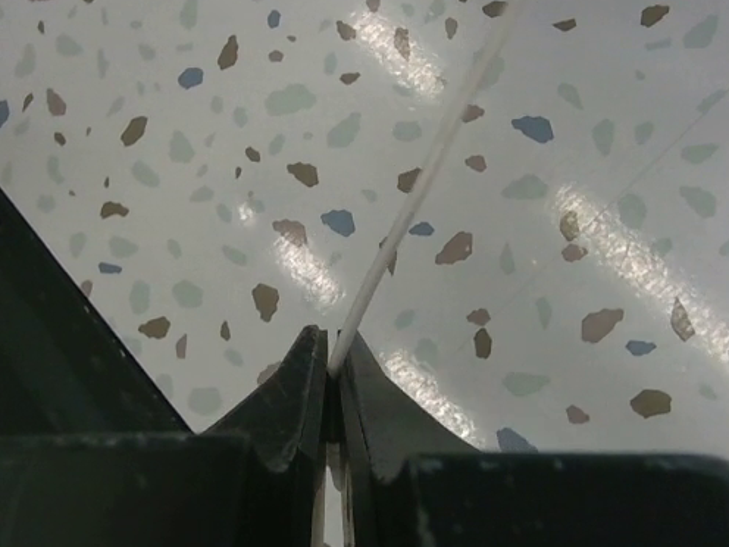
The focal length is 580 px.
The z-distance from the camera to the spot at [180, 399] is 31.3 cm.
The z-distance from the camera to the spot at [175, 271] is 31.7 cm.
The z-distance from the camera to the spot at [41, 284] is 33.6 cm.
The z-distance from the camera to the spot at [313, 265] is 29.6 cm.
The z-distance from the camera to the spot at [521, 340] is 27.0 cm.
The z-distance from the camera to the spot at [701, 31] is 25.5 cm.
